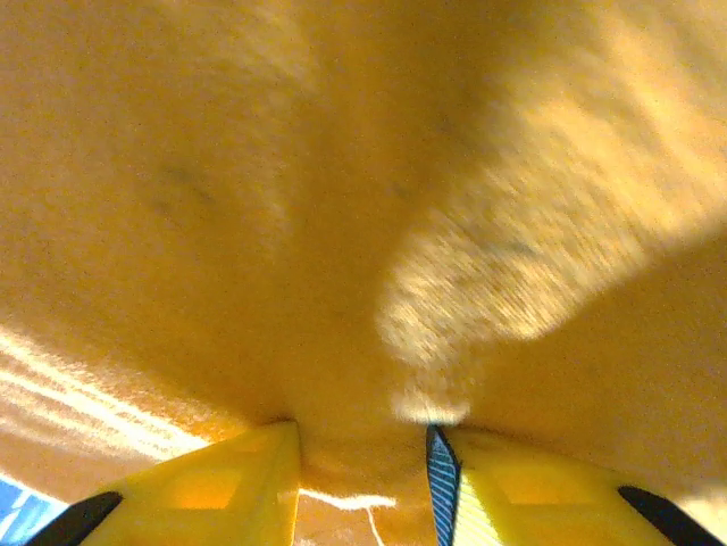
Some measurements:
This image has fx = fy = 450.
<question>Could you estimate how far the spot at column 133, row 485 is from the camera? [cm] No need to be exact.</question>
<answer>Around 7 cm.</answer>
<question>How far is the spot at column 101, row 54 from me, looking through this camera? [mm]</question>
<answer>Around 51 mm.</answer>
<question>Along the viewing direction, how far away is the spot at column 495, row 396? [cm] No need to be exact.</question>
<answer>Around 8 cm.</answer>
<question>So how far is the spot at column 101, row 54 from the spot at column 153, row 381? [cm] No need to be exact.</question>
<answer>Around 6 cm.</answer>
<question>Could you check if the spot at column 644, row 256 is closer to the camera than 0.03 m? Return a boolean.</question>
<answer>False</answer>
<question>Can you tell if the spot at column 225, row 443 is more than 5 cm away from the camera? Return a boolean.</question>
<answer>True</answer>
